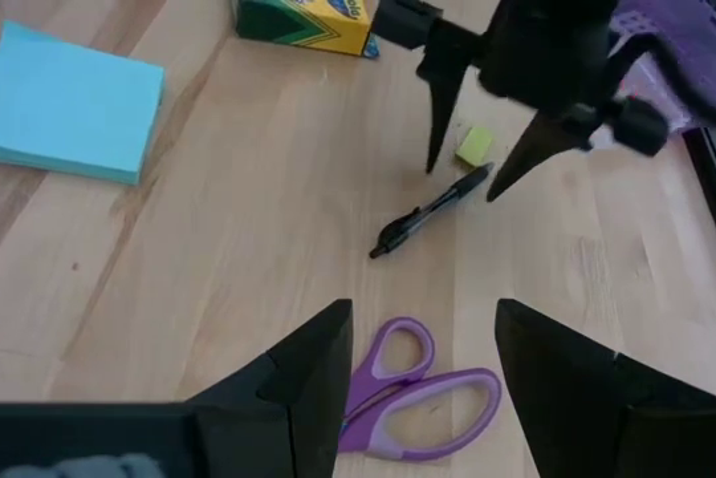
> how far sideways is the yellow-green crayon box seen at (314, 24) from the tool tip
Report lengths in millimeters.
61 millimeters to the left or so.
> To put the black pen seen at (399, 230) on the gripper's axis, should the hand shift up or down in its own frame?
Move down.
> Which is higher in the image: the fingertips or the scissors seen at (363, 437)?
In the image, the fingertips appear higher than the scissors seen at (363, 437).
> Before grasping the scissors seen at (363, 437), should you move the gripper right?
No.
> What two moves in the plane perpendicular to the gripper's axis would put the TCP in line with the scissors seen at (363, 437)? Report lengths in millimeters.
It's 20 millimeters to the left and 108 millimeters down in the gripper's frame.
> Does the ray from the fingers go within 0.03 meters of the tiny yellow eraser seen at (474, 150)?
No.
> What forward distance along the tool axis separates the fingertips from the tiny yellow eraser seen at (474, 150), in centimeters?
About 25.1 centimeters, forward only.
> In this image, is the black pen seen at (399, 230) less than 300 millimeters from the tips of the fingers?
Yes.
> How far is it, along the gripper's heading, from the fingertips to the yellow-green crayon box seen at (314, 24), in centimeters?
Approximately 25.8 centimeters.
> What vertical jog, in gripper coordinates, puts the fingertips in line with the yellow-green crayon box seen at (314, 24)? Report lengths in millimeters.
Shift 95 millimeters up.
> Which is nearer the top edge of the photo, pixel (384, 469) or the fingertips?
The fingertips are nearer the top of the photo than pixel (384, 469).
